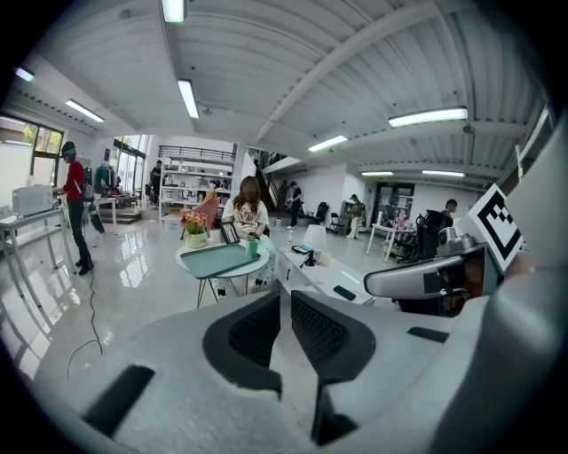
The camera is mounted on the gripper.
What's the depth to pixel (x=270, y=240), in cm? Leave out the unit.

132.9

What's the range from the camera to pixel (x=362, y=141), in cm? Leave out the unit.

272.4

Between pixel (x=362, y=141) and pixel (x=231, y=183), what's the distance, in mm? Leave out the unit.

3730

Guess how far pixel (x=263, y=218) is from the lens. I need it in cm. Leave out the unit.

144.8

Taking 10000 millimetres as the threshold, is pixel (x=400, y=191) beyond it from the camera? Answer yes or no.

no

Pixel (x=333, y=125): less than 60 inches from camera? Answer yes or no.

no

